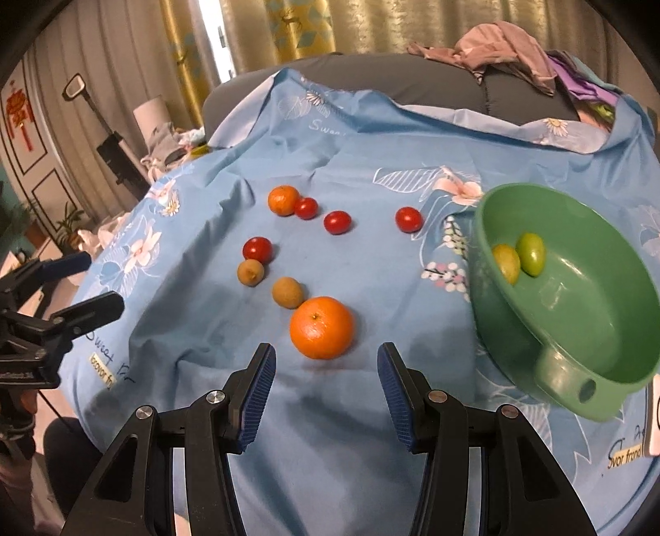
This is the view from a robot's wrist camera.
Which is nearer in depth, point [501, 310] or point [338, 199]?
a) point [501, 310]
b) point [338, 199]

a

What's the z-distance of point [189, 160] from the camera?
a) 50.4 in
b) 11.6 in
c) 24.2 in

c

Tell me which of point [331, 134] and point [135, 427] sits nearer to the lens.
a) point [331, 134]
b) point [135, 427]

b

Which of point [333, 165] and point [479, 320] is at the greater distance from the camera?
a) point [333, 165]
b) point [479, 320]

a

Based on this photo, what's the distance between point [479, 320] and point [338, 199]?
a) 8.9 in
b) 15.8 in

a

